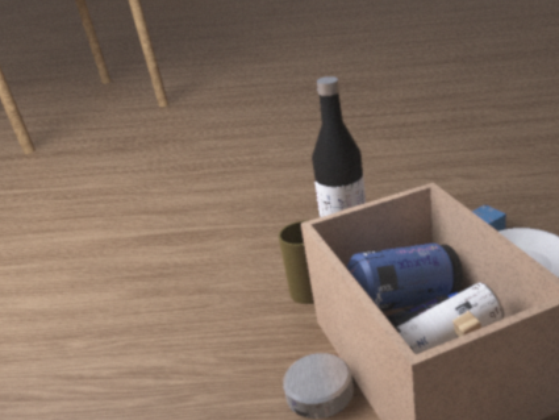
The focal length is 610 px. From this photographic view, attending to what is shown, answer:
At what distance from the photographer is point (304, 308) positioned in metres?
0.914

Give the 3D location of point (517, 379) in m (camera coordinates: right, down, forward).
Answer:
(0.252, 0.180, 0.608)

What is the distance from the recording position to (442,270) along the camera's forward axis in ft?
2.505

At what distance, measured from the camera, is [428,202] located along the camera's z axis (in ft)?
2.751

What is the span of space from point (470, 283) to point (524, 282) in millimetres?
133

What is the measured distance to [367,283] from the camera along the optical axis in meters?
0.737

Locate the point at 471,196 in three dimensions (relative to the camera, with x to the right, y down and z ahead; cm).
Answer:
(36.4, -2.7, 112.0)

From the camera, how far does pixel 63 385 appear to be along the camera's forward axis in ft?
2.827

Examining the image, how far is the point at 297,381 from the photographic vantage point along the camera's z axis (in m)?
0.737

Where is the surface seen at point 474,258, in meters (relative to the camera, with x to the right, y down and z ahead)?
(0.253, 0.063, 0.763)

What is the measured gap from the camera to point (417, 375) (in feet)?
1.812

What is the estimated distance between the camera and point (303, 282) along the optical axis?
0.901 metres

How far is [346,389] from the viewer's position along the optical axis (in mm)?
718
